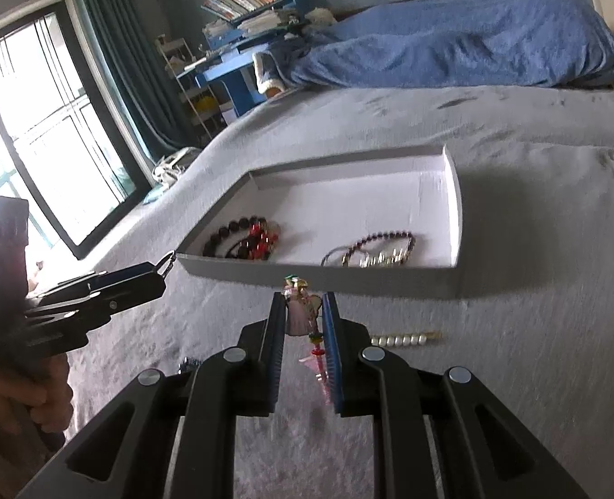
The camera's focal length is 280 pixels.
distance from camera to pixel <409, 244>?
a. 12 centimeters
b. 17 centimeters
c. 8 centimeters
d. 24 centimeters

d.

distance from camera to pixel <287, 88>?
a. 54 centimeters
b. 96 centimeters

b.

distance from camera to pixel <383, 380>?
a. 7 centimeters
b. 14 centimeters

a.

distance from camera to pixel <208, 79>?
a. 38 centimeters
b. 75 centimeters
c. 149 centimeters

c.

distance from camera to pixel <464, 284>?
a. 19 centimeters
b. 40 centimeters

a.

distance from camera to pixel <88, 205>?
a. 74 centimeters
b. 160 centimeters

b.

